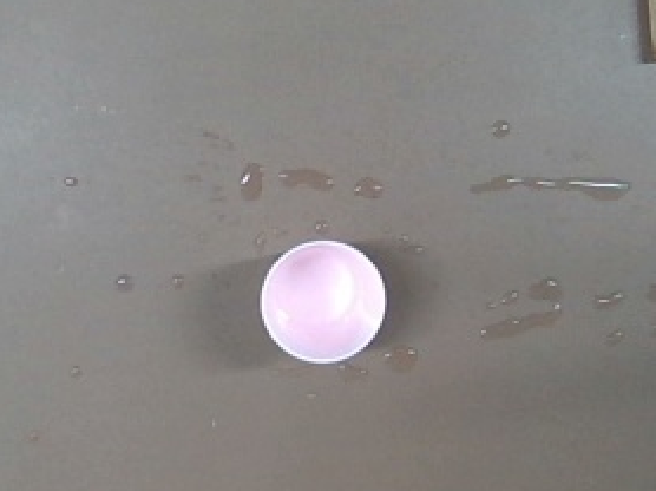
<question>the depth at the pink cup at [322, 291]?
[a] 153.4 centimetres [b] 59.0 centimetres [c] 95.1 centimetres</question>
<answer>b</answer>
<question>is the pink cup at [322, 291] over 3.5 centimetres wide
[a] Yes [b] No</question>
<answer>a</answer>
